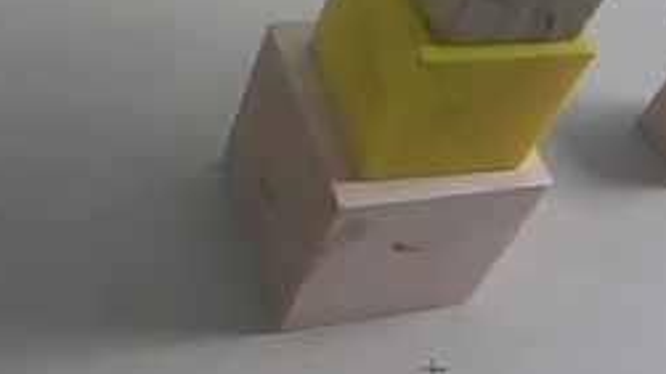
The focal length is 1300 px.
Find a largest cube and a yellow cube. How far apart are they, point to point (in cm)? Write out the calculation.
Largest cube: pixel (348, 248), depth ~ 42.9 cm
Yellow cube: pixel (425, 107), depth ~ 39.2 cm
Difference across the image ~ 5.0 cm
Depth difference = 42.9 - 39.2 = 3.7 cm
Distance = sqrt(difference across the image**2 + depth difference**2) = sqrt(5.0**2 + 3.7**2) = 6.2 cm
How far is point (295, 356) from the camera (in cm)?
46.2
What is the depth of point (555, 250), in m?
0.527
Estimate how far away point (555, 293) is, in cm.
51.3
